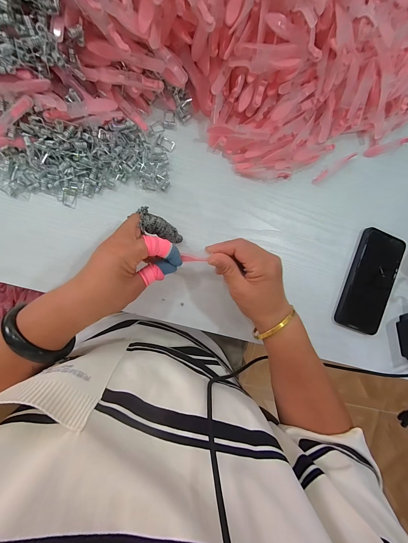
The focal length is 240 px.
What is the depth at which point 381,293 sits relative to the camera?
0.378m

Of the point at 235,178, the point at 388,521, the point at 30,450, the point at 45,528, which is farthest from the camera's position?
the point at 235,178

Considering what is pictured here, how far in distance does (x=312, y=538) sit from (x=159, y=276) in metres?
0.242

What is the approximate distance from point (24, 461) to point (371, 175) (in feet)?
1.735

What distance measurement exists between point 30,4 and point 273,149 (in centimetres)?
29.1

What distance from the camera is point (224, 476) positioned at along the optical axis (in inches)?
7.65

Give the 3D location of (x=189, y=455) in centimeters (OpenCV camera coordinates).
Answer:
(-1.3, 16.0, 20.6)

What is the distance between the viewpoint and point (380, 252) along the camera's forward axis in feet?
1.217

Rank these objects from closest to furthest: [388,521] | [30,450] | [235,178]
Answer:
[30,450] → [388,521] → [235,178]

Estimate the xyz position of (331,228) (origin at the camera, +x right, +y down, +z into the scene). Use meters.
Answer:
(0.197, -0.067, 0.368)

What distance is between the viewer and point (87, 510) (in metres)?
0.149

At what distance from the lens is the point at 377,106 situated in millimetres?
344

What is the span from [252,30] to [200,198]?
19.2 cm

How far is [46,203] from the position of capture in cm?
30.0

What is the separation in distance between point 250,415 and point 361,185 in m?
0.374

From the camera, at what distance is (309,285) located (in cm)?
36.1

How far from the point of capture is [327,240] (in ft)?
1.199

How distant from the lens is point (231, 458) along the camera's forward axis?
20.8cm

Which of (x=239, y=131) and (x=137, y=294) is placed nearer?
(x=137, y=294)

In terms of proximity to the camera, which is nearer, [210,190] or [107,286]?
[107,286]

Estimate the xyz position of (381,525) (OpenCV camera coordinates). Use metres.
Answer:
(0.152, 0.218, 0.204)

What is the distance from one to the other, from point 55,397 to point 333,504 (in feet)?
0.803

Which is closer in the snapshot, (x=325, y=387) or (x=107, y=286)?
(x=107, y=286)
